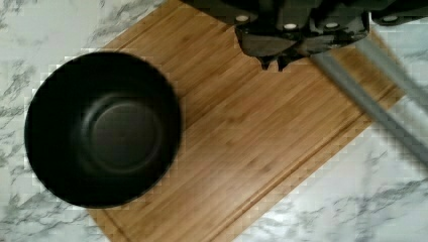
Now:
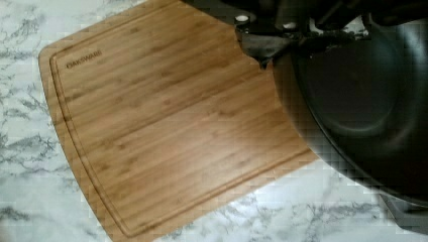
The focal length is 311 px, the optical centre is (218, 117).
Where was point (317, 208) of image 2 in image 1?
[361, 198]
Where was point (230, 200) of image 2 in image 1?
[264, 211]
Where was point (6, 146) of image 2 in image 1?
[19, 206]
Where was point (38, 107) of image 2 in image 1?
hidden
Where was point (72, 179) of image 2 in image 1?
[93, 226]
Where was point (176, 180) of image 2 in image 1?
[201, 202]
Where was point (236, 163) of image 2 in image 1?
[261, 168]
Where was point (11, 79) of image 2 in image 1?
[12, 136]
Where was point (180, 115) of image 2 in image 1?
[190, 132]
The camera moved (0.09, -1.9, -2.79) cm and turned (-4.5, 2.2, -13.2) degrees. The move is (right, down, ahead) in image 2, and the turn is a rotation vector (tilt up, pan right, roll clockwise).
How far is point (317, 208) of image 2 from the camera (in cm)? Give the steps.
Match in image 1: (361, 198)
Lens distortion: small
Corrected for the turn = (361, 198) rotated by (4.5, -2.2, 13.2) degrees = (326, 199)
Shift in x = 326 - 317 = 9 px, too small to triangulate
Estimated depth ~ 41.5 cm
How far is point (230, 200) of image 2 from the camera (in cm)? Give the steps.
Match in image 1: (264, 211)
Lens distortion: small
Corrected for the turn = (264, 211) rotated by (4.5, -2.2, 13.2) degrees = (232, 191)
Shift in y = 191 - 200 = -9 px, too small to triangulate
Estimated depth ~ 40.2 cm
